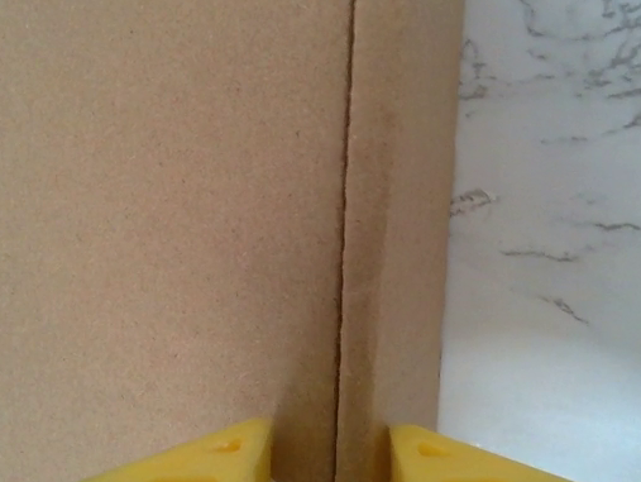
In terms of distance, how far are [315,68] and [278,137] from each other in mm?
14

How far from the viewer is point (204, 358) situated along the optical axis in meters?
0.102

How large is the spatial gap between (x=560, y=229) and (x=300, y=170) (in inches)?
2.54

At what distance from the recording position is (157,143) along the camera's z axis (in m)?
0.104

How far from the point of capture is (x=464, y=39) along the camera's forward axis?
121 mm

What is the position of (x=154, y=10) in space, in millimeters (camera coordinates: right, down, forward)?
(-34, -47, 103)

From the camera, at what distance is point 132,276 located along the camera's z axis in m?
0.110

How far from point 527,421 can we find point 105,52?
130 mm

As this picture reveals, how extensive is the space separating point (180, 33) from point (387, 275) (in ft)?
0.207

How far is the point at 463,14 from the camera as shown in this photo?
4.72 inches

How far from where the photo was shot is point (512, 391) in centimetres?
12.1

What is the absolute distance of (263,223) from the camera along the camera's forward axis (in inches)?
3.69

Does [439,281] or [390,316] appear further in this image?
[439,281]

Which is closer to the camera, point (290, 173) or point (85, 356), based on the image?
point (290, 173)

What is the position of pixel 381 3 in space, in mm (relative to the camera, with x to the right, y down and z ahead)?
(10, -39, 83)

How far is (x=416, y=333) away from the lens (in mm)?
107

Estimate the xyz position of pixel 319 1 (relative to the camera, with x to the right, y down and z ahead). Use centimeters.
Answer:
(0.0, -4.1, 8.6)

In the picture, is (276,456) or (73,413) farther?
(73,413)

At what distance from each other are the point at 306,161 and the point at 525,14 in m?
0.067

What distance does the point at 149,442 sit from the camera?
111mm

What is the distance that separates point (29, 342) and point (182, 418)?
5.2cm
